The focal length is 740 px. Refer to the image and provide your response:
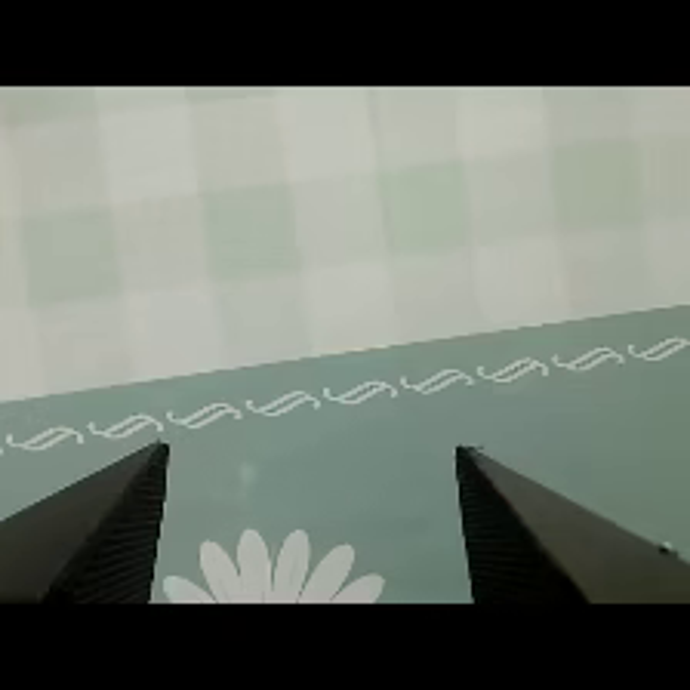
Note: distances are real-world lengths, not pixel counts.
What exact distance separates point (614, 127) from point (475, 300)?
0.101m

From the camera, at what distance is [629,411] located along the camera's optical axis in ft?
1.109

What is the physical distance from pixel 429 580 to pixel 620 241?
0.177m

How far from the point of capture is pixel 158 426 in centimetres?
32.6

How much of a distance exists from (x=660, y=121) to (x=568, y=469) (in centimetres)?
16.4

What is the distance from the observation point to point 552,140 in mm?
334

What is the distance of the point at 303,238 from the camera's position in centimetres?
32.8

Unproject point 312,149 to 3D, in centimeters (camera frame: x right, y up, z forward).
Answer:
(-0.4, 9.2, 32.7)

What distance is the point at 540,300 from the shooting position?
0.335m

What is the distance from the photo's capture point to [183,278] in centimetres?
32.5

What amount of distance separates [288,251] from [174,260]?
0.050m

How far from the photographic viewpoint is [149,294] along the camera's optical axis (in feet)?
1.065

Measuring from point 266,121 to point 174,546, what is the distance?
0.192m

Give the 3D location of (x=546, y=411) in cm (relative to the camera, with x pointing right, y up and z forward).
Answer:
(10.2, -2.5, 33.6)

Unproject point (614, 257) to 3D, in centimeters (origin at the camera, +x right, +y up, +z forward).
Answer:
(13.4, 4.5, 33.6)

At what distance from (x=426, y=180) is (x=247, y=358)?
0.113m

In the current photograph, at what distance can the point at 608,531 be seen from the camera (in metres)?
0.090

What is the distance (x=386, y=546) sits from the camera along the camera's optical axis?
332 millimetres
